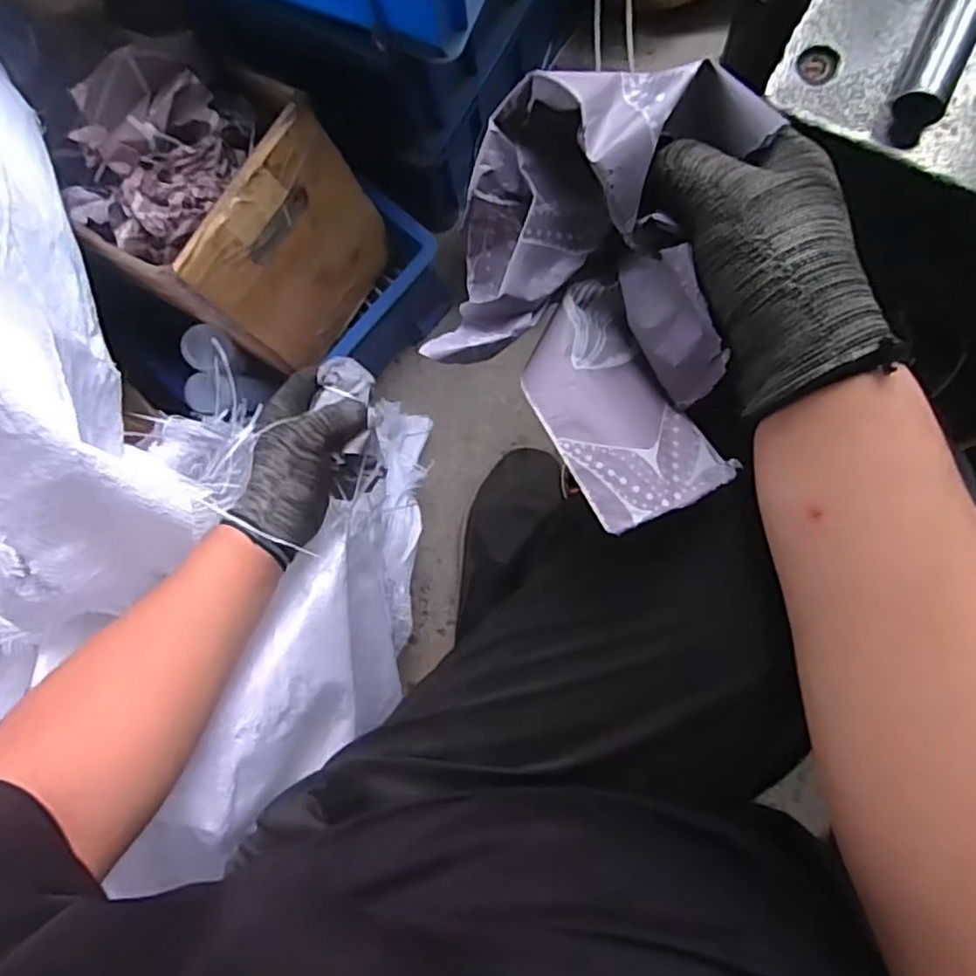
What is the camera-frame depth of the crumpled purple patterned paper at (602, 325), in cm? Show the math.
Opposite edges: (611, 71), (611, 534)
True size across the view ≈ 21.3 cm
Size in the image = 534 - 71 = 463 px
Focal length ≈ 670 px
Depth = focal length × true size / size in the image = 670 × 21.3 / 463 = 30.8 cm
